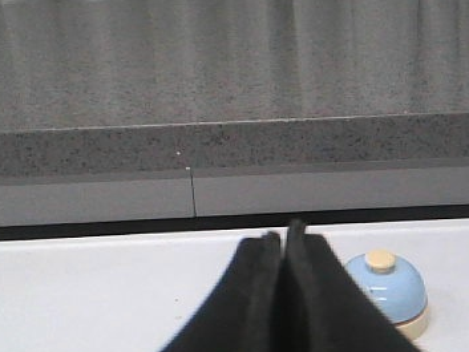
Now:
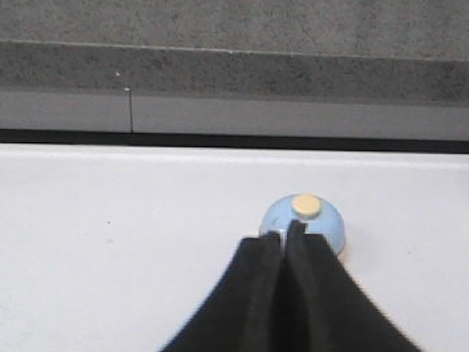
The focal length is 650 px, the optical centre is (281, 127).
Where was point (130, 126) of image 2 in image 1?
[194, 211]
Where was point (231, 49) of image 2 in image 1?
[288, 119]
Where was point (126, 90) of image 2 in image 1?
[188, 170]
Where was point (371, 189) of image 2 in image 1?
[446, 251]
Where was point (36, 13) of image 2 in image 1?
[100, 107]
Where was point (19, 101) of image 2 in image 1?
[84, 191]
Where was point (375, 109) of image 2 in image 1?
[439, 171]
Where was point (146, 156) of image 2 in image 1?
[210, 236]
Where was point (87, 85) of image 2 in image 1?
[149, 167]
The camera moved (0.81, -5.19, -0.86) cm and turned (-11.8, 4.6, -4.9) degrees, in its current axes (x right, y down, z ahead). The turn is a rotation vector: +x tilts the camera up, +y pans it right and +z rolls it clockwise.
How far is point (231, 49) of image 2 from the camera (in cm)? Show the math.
Match in image 1: (288, 119)
Lens distortion: small
With the camera's turn undone = (288, 119) rotated by (11.8, -4.6, 4.9) degrees = (242, -19)
Parallax in y = -19 - 49 = -68 px
Pixels from centre = -19 - 127 = -146 px
Depth = (focal length × move down - pixels from centre × move ahead) / parallax = (650 × (-5.19) - (-146) × (-0.86)) / (-68) = (-3373.5 - 125.56) / (-68) = -3499.06 / (-68) = 51.5 cm
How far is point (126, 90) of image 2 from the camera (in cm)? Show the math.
Match in image 1: (188, 170)
Lens distortion: small
With the camera's turn undone = (188, 170) rotated by (11.8, -4.6, 4.9) degrees = (135, 25)
Parallax in y = 25 - 90 = -65 px
Pixels from centre = 25 - 127 = -102 px
Depth = (focal length × move down - pixels from centre × move ahead) / parallax = (650 × (-5.19) - (-102) × (-0.86)) / (-65) = (-3373.5 - 87.72) / (-65) = -3461.22 / (-65) = 53.2 cm
